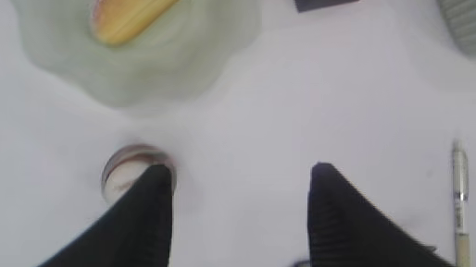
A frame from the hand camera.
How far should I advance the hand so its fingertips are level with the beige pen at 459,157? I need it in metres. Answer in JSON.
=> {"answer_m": 0.305}
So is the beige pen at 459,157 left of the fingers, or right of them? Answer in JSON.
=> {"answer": "right"}
